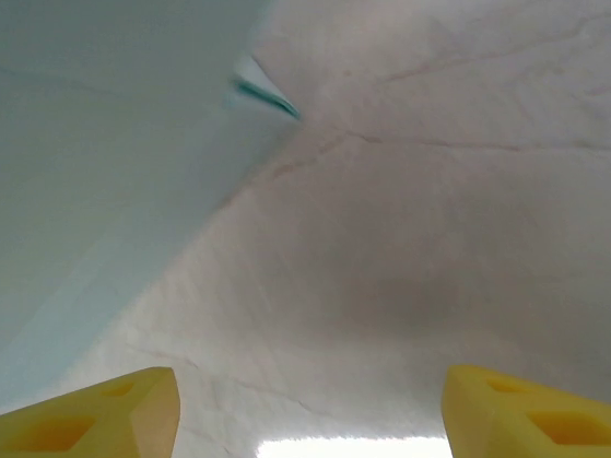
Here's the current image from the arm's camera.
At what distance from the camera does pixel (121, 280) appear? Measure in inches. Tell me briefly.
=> The distance between the lens and pixel (121, 280) is 6.2 inches.
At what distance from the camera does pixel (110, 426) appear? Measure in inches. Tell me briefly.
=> The distance between the lens and pixel (110, 426) is 2.6 inches.
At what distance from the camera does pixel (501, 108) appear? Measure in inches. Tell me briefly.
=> The distance between the lens and pixel (501, 108) is 4.3 inches.
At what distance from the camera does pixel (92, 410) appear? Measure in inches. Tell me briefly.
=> The distance between the lens and pixel (92, 410) is 2.8 inches.
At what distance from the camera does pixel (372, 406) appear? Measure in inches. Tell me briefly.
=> The distance between the lens and pixel (372, 406) is 4.8 inches.
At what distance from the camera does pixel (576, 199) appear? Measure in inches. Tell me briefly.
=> The distance between the lens and pixel (576, 199) is 4.0 inches.
